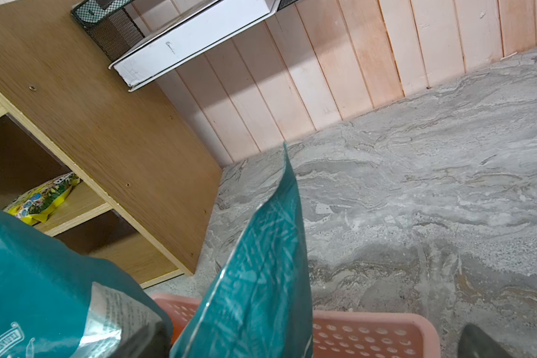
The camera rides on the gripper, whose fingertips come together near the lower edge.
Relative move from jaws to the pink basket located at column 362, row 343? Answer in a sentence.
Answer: Using the gripper's own axes, the move from the fingertips to the pink basket located at column 362, row 343 is 1.7 inches right, 6.6 inches down and 4.6 inches forward.
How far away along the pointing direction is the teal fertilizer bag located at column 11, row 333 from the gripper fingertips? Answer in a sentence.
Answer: To be level with the teal fertilizer bag located at column 11, row 333, the gripper must still advance 1.9 inches.
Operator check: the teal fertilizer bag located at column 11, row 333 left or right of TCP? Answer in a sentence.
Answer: Compared with the jaws, the teal fertilizer bag located at column 11, row 333 is off to the left.
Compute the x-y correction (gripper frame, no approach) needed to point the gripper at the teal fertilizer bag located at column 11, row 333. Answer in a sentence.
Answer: Aligning the claw with the teal fertilizer bag located at column 11, row 333 in the end effector's frame takes 6.4 inches left and 2.5 inches down.
